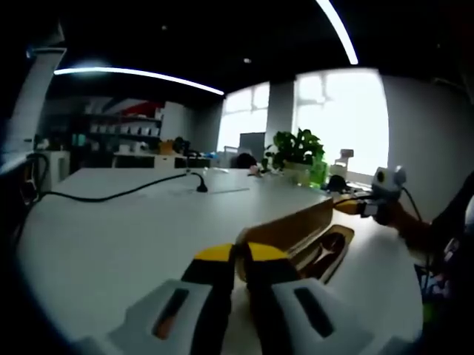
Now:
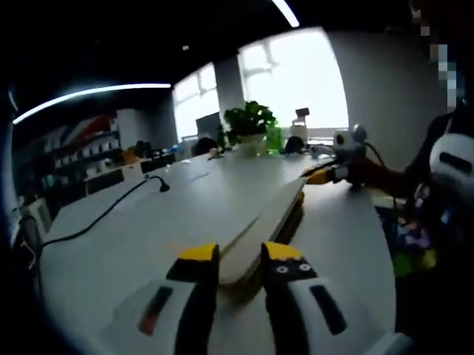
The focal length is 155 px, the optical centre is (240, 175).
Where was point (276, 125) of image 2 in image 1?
[323, 159]
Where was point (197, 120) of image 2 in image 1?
[241, 135]
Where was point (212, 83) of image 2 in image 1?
[264, 102]
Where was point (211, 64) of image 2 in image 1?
[267, 84]
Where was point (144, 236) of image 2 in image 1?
[170, 232]
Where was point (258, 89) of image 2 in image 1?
[307, 120]
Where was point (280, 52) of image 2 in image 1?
[335, 88]
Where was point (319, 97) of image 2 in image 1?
[365, 140]
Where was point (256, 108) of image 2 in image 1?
[308, 137]
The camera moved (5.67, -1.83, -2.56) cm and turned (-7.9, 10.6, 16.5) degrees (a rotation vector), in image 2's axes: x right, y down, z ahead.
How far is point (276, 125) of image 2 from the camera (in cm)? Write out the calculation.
In image 1: (323, 159)
Lens distortion: too large to triangulate
Depth by eye ≈ 91.7 cm
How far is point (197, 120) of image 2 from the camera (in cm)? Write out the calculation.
In image 1: (241, 135)
Lens distortion: small
Corrected for the turn = (241, 135) rotated by (7.9, -10.6, -16.5) degrees = (196, 116)
Shift in y = 116 - 120 = -4 px, too small to triangulate
Depth by eye ≈ 310.6 cm
